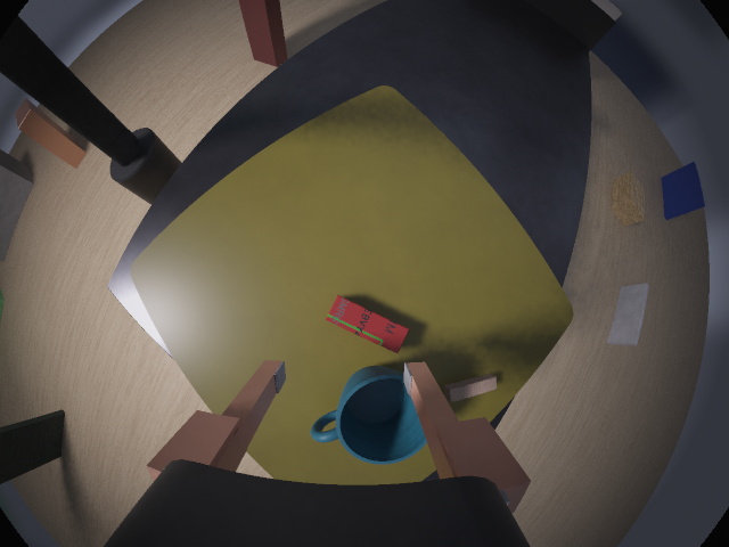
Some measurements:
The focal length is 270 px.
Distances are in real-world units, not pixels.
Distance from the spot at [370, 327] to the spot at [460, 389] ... 11.9 centimetres
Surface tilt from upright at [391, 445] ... 5 deg
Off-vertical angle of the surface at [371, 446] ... 5 deg
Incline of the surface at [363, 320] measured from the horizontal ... 0 deg
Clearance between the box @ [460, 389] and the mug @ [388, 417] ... 4.1 centimetres
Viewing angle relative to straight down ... 10 deg
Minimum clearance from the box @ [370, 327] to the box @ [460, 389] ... 7.3 centimetres
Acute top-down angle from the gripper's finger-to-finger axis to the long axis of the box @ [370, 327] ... 26 deg
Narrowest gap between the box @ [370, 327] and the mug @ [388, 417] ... 1.5 centimetres
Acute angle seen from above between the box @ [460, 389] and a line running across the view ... 7 deg
